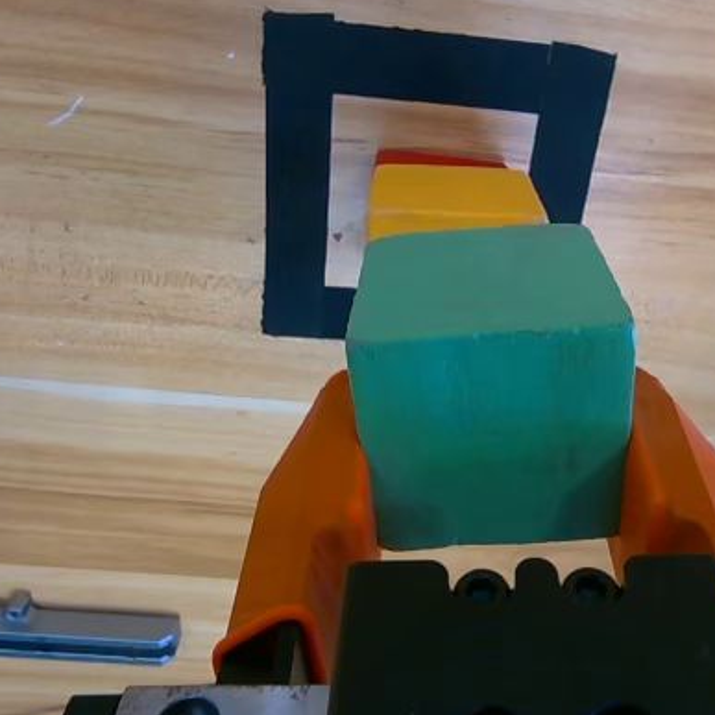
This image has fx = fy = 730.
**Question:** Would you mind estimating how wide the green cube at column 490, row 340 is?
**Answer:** That'd be about 4.1 cm.

